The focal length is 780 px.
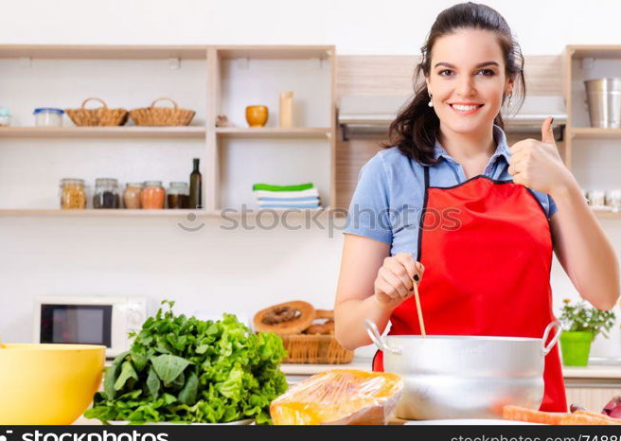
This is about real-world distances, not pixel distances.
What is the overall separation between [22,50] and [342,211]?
1.73 m

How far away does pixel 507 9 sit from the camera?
3.88 metres

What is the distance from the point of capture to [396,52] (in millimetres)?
3869

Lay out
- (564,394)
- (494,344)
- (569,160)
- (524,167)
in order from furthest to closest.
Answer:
(569,160) > (564,394) > (524,167) > (494,344)

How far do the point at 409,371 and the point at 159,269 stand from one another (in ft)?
10.0

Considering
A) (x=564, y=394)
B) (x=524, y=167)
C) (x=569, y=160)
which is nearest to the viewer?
(x=524, y=167)

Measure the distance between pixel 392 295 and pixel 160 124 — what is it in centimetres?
278

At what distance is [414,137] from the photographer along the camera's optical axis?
4.90 ft

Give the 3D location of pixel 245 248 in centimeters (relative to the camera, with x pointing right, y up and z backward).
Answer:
(-32, -14, -382)

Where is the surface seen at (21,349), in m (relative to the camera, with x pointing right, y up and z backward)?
(-0.35, -0.16, -0.96)

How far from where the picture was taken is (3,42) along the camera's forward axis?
3.96 metres

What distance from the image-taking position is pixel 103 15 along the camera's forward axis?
3973 mm

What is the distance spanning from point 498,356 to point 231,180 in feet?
10.0

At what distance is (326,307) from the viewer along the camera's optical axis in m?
3.77

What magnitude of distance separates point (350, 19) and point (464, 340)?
3.25 meters

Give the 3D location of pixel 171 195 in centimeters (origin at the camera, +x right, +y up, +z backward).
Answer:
(-65, 12, -365)

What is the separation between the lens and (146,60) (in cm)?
392

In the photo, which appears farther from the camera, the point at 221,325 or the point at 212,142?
the point at 212,142

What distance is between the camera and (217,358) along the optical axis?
974 millimetres

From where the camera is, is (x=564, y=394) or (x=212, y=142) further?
(x=212, y=142)

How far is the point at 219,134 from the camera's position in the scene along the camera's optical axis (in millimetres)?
3704

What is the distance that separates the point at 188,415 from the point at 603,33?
3.52 meters

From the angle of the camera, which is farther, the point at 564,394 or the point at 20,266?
the point at 20,266
